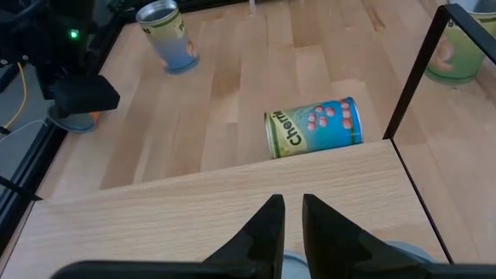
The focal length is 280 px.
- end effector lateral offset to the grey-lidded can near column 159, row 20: Left: 0.171 m
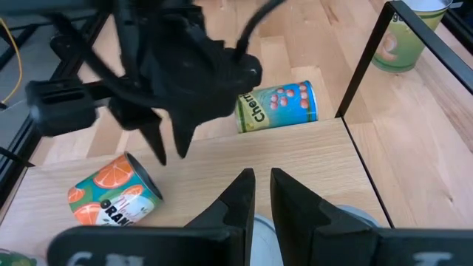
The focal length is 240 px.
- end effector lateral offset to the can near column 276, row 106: Right: 0.035 m
